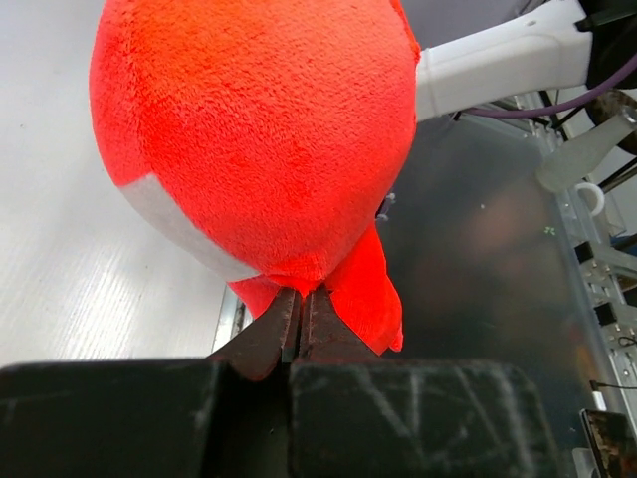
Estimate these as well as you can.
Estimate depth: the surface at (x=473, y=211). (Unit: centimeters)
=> 60.7 cm
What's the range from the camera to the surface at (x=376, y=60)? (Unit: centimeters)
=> 11.1 cm
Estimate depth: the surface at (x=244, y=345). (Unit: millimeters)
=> 85 mm
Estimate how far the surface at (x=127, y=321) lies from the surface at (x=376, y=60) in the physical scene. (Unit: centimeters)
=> 32.5 cm
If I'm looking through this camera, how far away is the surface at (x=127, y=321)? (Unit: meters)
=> 0.346 m
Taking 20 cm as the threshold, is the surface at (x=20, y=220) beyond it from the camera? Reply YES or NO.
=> YES
